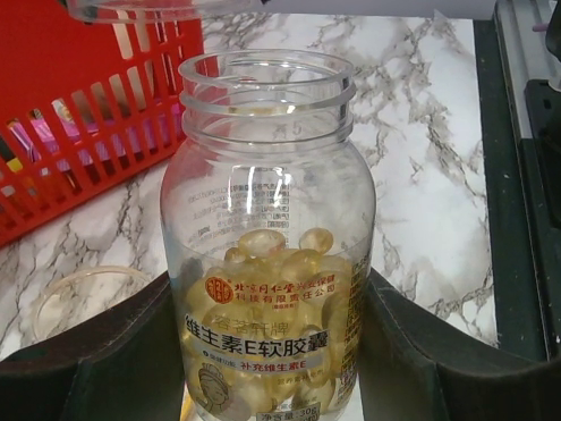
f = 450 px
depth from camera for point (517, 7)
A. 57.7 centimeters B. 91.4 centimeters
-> A
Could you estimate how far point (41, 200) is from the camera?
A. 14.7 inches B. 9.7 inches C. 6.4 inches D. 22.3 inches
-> A
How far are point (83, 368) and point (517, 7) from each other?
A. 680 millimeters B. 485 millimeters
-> A
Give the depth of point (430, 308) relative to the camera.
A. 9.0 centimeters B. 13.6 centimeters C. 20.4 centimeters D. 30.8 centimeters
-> D
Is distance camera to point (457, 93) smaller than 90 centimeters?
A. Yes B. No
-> A
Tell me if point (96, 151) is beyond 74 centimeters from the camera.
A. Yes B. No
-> B
